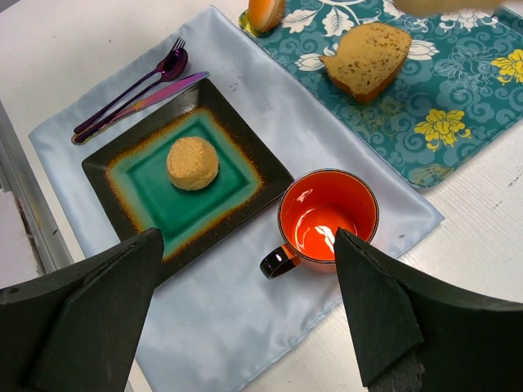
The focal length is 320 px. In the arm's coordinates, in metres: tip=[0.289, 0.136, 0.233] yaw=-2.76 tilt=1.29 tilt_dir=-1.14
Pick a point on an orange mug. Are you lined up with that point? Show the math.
Orange mug: pixel (328, 199)
Going straight down, the gripper lands at: (285, 293)
Offset right in the picture ≈ 0.051 m
Offset up in the picture ≈ 0.094 m
Picture right, in the arm's axes = (cos(yaw), sin(yaw)) = (cos(-2.76), sin(-2.76)) = (-0.928, -0.372)
Picture up, in the arm's axes = (-sin(yaw), cos(yaw)) = (0.372, -0.928)
Move = offset right × picture right + offset up × picture up = 0.051 × (-0.928, -0.372) + 0.094 × (0.372, -0.928) = (-0.012, -0.106) m
New position = tip + move = (0.289, 0.136) + (-0.012, -0.106) = (0.277, 0.030) m
Distance to move = √((-0.012)² + (-0.106)²) = 0.107 m
Lined up (within 0.02 m)? 0.107 ≥ 0.02, so no
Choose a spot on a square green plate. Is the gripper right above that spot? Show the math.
Square green plate: pixel (126, 171)
Going straight down, the gripper lands at: (285, 293)
Offset right in the picture ≈ -0.208 m
Offset up in the picture ≈ 0.157 m
Picture right, in the arm's axes = (cos(yaw), sin(yaw)) = (cos(-2.76), sin(-2.76)) = (-0.928, -0.372)
Picture up, in the arm's axes = (-sin(yaw), cos(yaw)) = (0.372, -0.928)
Move = offset right × picture right + offset up × picture up = -0.208 × (-0.928, -0.372) + 0.157 × (0.372, -0.928) = (0.251, -0.068) m
New position = tip + move = (0.289, 0.136) + (0.251, -0.068) = (0.540, 0.068) m
Distance to move = √(0.251² + (-0.068)²) = 0.260 m
Lined up (within 0.02 m)? 0.260 ≥ 0.02, so no
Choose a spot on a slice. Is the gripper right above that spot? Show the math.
Slice: pixel (368, 61)
Going straight down, the gripper lands at: (285, 293)
Offset right in the picture ≈ 0.113 m
Offset up in the picture ≈ 0.276 m
Picture right, in the arm's axes = (cos(yaw), sin(yaw)) = (cos(-2.76), sin(-2.76)) = (-0.928, -0.372)
Picture up, in the arm's axes = (-sin(yaw), cos(yaw)) = (0.372, -0.928)
Move = offset right × picture right + offset up × picture up = 0.113 × (-0.928, -0.372) + 0.276 × (0.372, -0.928) = (-0.002, -0.298) m
New position = tip + move = (0.289, 0.136) + (-0.002, -0.298) = (0.287, -0.162) m
Distance to move = √((-0.002)² + (-0.298)²) = 0.298 m
Lined up (within 0.02 m)? 0.298 ≥ 0.02, so no
